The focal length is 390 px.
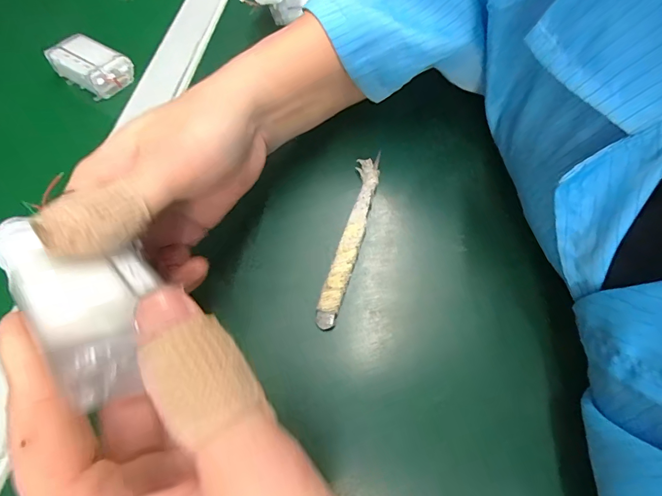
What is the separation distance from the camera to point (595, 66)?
0.511ft

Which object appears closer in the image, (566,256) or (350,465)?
(566,256)

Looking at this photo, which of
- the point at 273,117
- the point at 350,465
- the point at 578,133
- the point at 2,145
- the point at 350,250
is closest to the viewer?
the point at 578,133

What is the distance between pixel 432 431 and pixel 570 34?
0.883 feet

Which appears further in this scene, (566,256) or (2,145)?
(2,145)

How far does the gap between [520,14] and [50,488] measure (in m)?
0.27

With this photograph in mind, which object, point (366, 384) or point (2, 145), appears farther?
point (2, 145)

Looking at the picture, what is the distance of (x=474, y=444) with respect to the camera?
0.28 metres

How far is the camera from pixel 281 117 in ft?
0.71

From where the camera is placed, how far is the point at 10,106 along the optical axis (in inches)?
19.85

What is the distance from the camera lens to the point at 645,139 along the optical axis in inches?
6.06

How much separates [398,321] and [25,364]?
0.29m

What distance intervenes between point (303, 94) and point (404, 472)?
26.7 centimetres

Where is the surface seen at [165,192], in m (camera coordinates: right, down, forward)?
(-0.064, -0.022, 0.153)

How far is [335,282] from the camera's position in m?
0.23

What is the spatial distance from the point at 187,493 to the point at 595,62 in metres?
0.20

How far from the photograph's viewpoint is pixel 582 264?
0.18 m

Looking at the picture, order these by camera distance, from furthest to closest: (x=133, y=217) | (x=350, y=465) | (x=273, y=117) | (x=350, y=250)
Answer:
1. (x=350, y=465)
2. (x=350, y=250)
3. (x=273, y=117)
4. (x=133, y=217)

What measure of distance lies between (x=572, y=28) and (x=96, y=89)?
32.3 cm

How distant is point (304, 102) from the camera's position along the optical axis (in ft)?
0.75

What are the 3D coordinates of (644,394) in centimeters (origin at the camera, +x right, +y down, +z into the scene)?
(11.9, 5.6, 15.2)

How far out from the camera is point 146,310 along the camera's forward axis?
0.10 m

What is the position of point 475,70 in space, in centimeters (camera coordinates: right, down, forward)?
(9.2, -11.2, 25.0)
